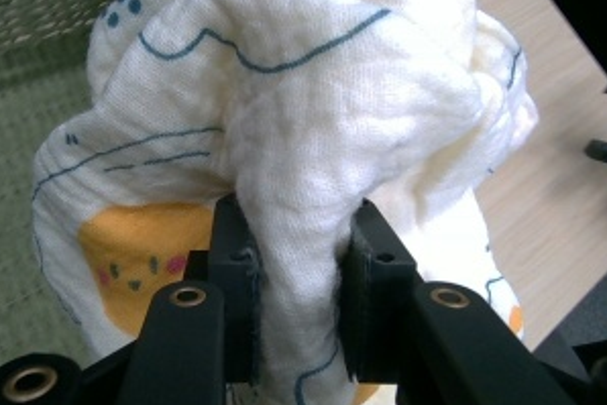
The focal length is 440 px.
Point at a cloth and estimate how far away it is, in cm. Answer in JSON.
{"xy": [308, 78], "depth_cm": 7.7}
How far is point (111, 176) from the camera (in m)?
0.10
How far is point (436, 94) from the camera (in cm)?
7.9
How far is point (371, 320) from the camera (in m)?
0.08
